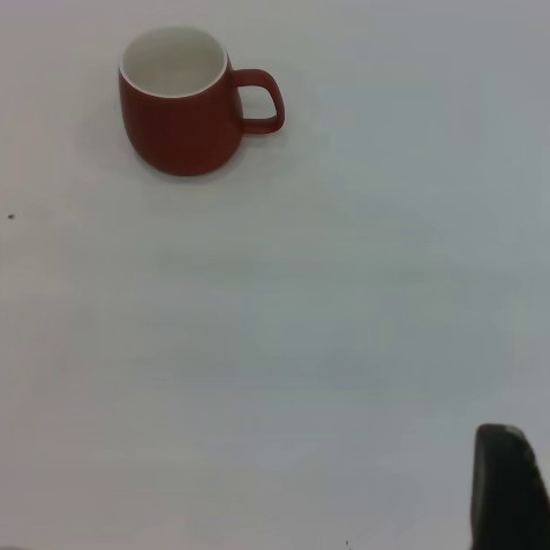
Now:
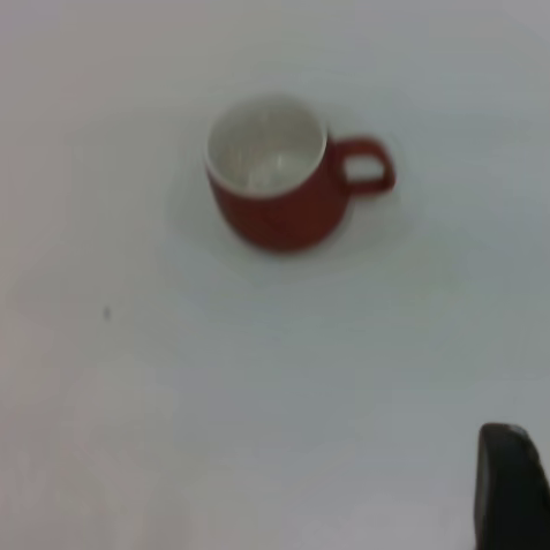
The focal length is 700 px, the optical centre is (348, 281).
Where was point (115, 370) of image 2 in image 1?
[17, 265]
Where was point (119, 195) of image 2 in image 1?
[33, 128]
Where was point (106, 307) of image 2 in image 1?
[12, 214]
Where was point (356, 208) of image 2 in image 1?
[248, 147]
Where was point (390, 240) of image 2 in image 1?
[276, 173]
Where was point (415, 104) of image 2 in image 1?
[303, 77]
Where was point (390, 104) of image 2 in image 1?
[281, 75]
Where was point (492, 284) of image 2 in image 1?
[361, 208]
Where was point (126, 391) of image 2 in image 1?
[25, 281]
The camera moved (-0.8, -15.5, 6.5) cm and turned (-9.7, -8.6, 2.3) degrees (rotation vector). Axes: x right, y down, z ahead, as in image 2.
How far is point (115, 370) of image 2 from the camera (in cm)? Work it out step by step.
In image 1: (17, 265)
Lens distortion: small
With the camera's turn undone = (17, 265) rotated by (9.7, 8.6, -2.3) degrees = (131, 160)
Parallax in y = 160 - 370 = -210 px
Pixels from centre = 160 - 281 = -121 px
Depth = (focal length · move down - pixels from centre · move ahead) / parallax = (700 · (-15.5) - (-121) · 6.5) / (-210) = (-10850 - (-786.5)) / (-210) = -10063.5 / (-210) = 47.9 cm
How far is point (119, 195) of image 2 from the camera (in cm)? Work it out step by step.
In image 1: (33, 128)
Lens distortion: small
With the camera's turn undone = (33, 128) rotated by (9.7, 8.6, -2.3) degrees = (132, 21)
Parallax in y = 21 - 195 = -174 px
Pixels from centre = 21 - 281 = -260 px
Depth = (focal length · move down - pixels from centre · move ahead) / parallax = (700 · (-15.5) - (-260) · 6.5) / (-174) = (-10850 - (-1690)) / (-174) = -9160 / (-174) = 52.6 cm
